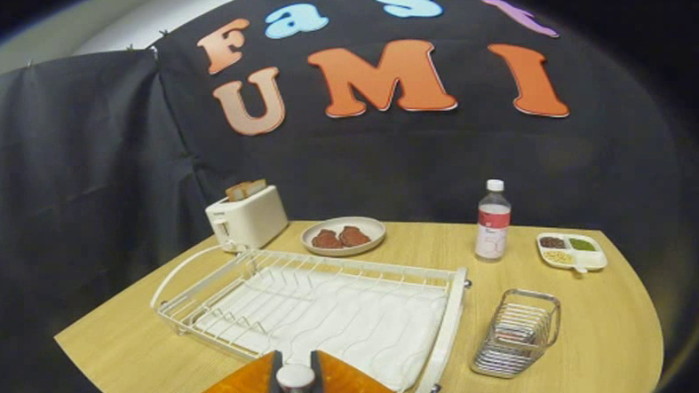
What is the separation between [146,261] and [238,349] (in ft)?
2.960

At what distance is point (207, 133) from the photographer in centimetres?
105.0

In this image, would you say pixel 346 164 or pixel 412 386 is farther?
pixel 346 164

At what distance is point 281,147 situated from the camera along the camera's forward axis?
945 mm

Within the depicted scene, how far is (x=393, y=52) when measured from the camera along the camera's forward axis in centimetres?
68.2

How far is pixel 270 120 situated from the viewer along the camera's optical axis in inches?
36.30

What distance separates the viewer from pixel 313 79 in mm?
808

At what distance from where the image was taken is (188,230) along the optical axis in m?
1.079

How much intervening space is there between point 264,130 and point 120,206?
0.641m

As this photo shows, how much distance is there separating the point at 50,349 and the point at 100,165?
868 millimetres

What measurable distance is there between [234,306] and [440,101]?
2.363ft

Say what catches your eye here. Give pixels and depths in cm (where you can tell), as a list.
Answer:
- white wire dish rack (209, 279)
- small wire basket (533, 302)
- clear bottle (493, 222)
- plate (373, 231)
- white toaster (247, 217): 65.4 cm
- small divided dish (591, 260)

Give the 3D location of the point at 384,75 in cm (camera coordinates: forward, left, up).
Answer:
(72.6, -10.8, 37.8)

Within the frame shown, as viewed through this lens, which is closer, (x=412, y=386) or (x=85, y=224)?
(x=412, y=386)

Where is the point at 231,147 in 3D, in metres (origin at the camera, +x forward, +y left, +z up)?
(1.031, 0.432, 0.229)

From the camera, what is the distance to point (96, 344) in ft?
1.116

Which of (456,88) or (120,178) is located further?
(120,178)

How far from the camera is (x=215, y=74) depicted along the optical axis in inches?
36.50
